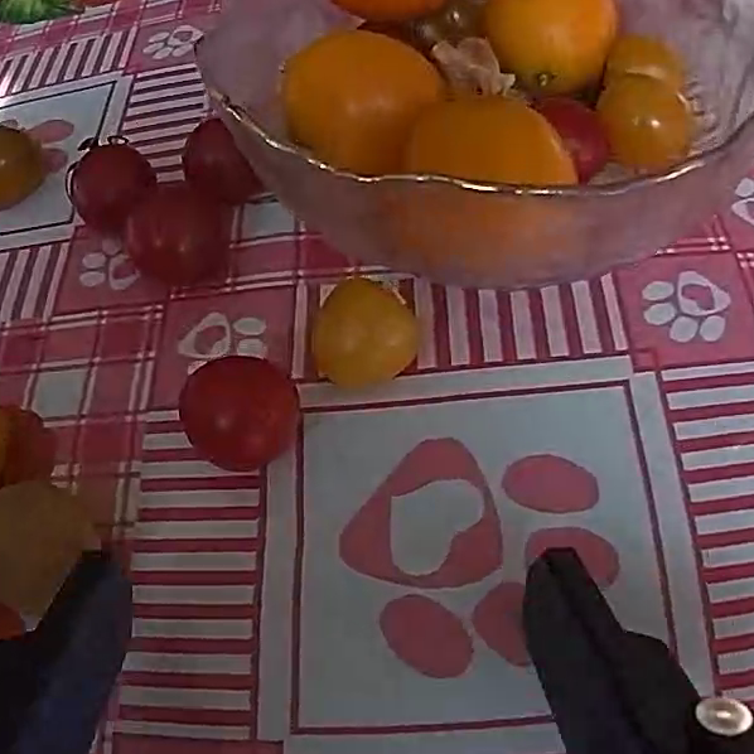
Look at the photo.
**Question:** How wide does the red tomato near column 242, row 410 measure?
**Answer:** 2.1 centimetres

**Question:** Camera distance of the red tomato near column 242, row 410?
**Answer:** 13.4 centimetres

